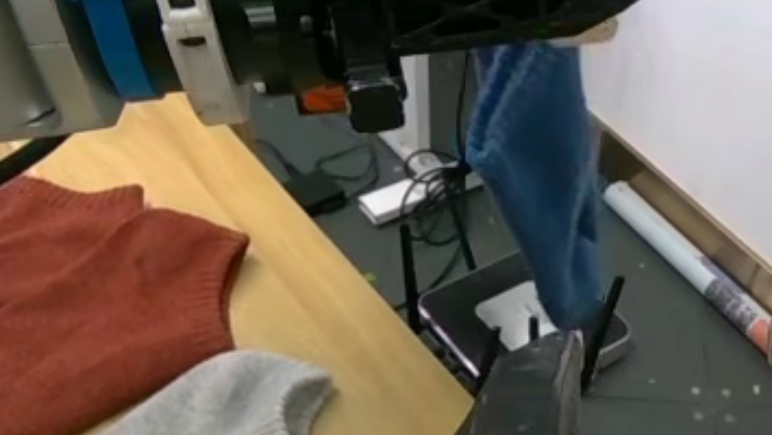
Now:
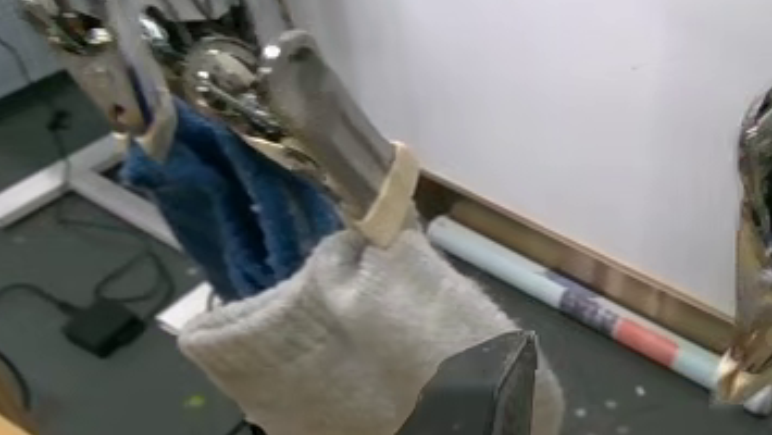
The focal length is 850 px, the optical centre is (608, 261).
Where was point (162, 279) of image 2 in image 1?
[372, 169]
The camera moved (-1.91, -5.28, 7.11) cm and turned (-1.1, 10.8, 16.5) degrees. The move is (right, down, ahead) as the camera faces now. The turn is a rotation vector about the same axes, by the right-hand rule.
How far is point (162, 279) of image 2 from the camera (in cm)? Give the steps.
Same point in image 1: (372, 169)
Lens distortion: small
With the camera's turn undone = (372, 169) rotated by (1.1, -10.8, -16.5) degrees = (168, 246)
Shift in y = 246 - 279 = -33 px
Pixels from centre = 246 - 261 = -15 px
Depth = (focal length * move down - pixels from centre * move ahead) / shift = (850 * (-5.28) - (-15) * 7.11) / (-33) = (-4488 - (-106.65)) / (-33) = -4381.35 / (-33) = 132.8 cm
